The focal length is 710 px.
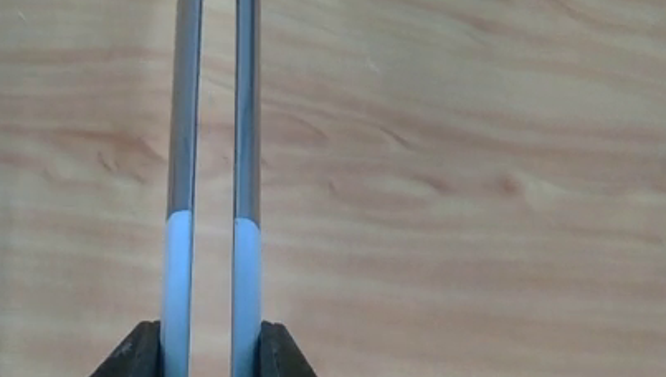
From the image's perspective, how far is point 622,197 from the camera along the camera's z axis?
0.314 metres

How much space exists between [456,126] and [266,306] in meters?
0.101

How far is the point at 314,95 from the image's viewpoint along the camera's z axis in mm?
266

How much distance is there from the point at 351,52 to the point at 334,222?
6.4 centimetres

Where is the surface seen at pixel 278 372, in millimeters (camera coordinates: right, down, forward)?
(-9, 29, 109)

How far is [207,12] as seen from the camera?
25.1 cm

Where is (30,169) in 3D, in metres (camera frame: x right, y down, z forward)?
(-0.106, -0.007, 0.240)

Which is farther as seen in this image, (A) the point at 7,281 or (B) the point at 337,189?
(B) the point at 337,189

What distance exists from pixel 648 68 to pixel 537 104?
0.049 metres

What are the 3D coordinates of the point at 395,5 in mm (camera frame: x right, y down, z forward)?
(22, -66, 269)

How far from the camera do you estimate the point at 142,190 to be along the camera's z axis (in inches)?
9.96

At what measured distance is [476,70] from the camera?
0.929ft

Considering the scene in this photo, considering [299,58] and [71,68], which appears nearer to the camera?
[71,68]

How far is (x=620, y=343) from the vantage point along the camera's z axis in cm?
32.9

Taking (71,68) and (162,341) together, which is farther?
(71,68)

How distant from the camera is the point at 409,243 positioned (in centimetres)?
28.9

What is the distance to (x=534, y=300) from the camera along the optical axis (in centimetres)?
31.2

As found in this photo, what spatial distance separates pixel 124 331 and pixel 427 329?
0.124 metres

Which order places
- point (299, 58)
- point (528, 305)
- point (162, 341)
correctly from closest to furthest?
point (162, 341) < point (299, 58) < point (528, 305)

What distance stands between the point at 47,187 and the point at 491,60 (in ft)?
0.565

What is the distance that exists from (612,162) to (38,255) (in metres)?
0.231

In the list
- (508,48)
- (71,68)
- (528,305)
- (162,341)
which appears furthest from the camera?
(528,305)

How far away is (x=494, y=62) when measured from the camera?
28.5cm
